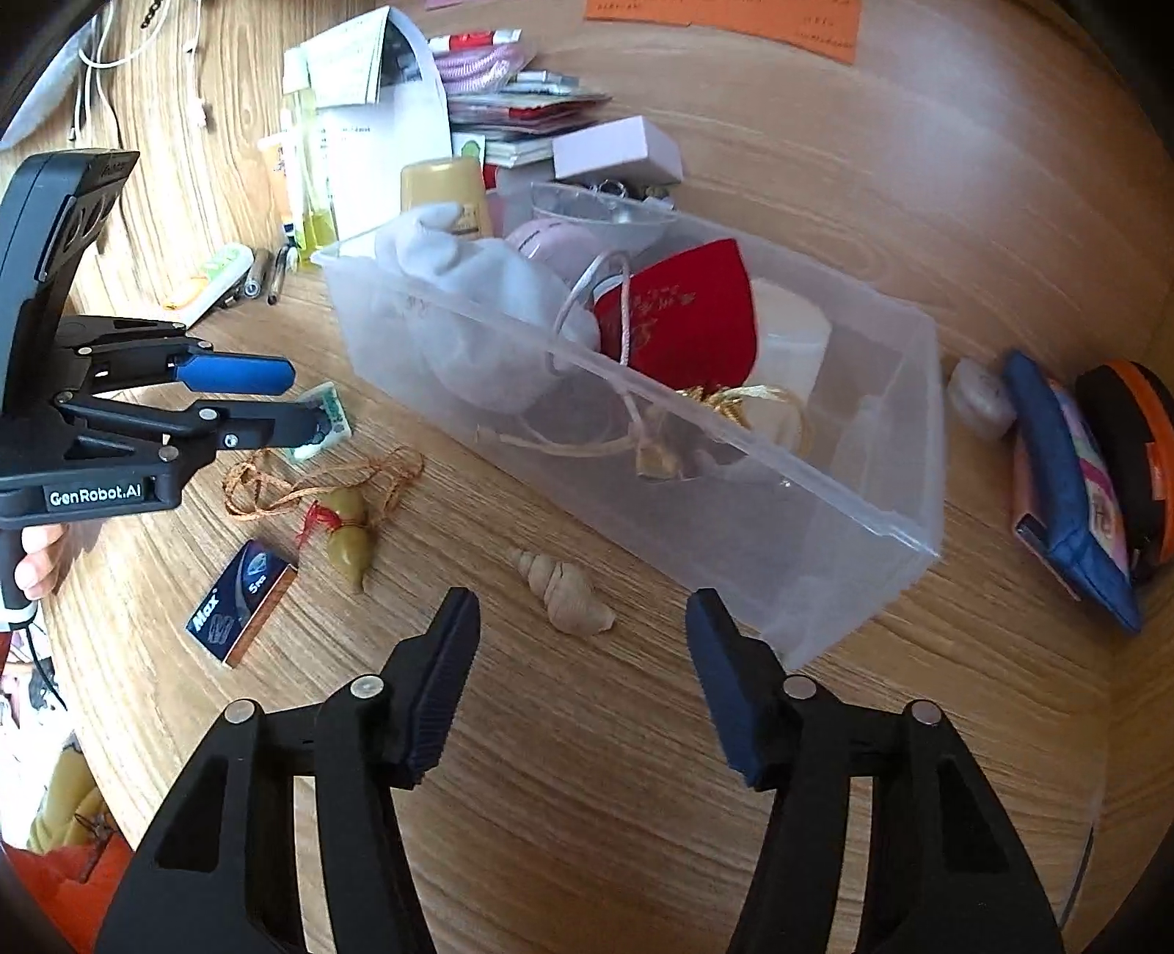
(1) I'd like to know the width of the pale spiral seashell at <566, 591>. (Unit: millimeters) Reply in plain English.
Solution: Probably around 17 mm.
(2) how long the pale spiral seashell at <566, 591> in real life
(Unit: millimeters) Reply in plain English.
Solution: About 31 mm.
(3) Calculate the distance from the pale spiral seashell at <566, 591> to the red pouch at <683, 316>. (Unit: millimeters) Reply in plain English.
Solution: Approximately 92 mm.
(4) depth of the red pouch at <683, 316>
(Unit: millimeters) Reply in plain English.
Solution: The depth is 131 mm.
